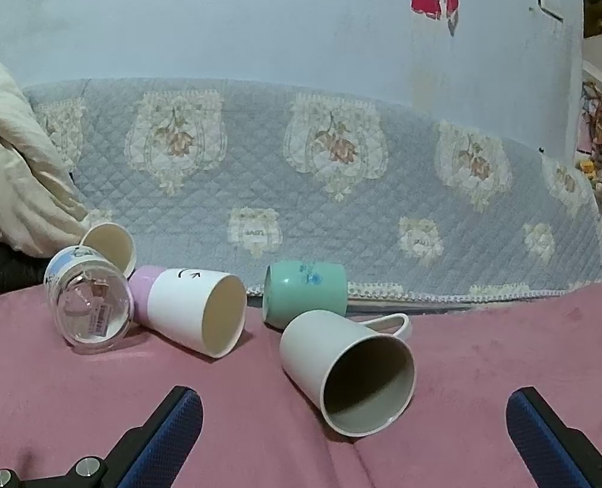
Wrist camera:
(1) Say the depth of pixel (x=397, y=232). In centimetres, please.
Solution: 63.2 cm
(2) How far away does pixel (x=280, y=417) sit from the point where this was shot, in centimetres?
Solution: 25.4 cm
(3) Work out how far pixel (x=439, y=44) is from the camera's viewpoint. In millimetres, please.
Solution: 715 mm
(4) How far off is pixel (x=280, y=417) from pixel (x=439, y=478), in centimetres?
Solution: 12.5 cm
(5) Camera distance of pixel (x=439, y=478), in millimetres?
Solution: 186 mm
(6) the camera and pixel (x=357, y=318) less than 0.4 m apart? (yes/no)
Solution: no
